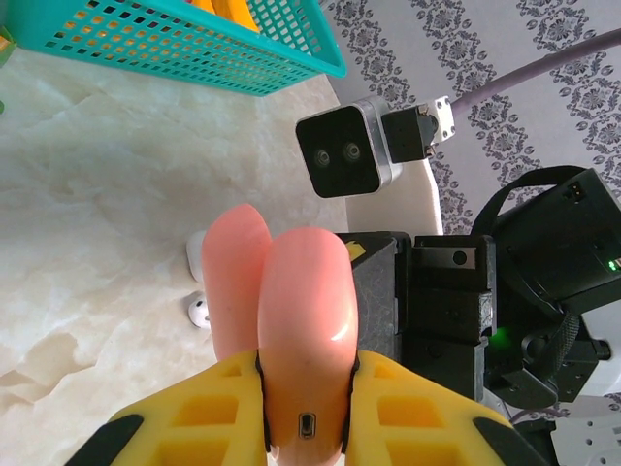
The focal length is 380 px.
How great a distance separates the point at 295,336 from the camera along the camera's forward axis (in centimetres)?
6.9

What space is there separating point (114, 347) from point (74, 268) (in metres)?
0.054

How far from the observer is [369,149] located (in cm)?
16.9

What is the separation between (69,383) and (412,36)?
0.725m

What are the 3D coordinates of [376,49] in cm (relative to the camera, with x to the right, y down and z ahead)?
(13.8, -35.2, 71.8)

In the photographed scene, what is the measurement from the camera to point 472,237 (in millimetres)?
158

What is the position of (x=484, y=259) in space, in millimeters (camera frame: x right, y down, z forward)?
(73, 10, 154)

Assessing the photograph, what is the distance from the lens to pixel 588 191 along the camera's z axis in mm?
184

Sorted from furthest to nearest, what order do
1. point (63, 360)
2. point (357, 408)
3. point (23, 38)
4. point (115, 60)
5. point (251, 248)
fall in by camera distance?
point (115, 60) > point (23, 38) > point (63, 360) > point (251, 248) > point (357, 408)

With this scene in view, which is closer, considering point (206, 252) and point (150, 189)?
point (206, 252)

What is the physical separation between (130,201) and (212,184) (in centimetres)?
8.9

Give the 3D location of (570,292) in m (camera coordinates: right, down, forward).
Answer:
(0.141, 0.030, 0.200)

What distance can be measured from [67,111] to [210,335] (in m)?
0.191

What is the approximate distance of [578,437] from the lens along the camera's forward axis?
397 mm

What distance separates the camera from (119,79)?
12.45 inches

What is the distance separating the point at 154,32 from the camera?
0.270 meters

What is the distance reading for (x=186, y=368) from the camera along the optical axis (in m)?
0.265

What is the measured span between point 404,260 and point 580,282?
10.1cm

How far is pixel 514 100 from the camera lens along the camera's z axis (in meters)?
0.629

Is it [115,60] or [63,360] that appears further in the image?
[115,60]

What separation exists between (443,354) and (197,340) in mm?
187

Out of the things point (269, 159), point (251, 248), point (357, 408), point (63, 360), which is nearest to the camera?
point (357, 408)

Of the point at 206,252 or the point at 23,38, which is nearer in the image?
the point at 206,252
